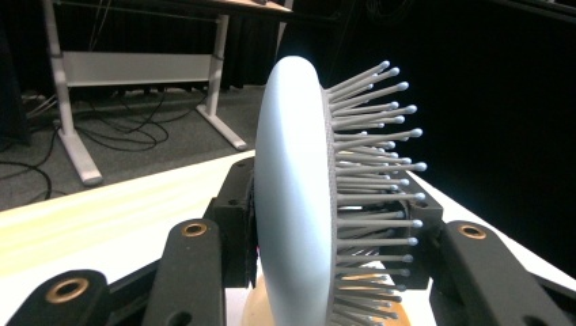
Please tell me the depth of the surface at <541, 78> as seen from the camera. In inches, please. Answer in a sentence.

The depth of the surface at <541, 78> is 36.6 inches.

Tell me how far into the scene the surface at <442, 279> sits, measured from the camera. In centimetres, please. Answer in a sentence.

The surface at <442, 279> sits 7.3 centimetres from the camera.

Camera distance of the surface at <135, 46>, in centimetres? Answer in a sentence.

The camera sees the surface at <135, 46> at a depth of 139.3 centimetres.

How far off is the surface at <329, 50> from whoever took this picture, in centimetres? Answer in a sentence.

From the lens, the surface at <329, 50> is about 137.2 centimetres away.

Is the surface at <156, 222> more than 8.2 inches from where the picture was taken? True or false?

True.

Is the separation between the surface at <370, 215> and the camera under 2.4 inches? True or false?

False.

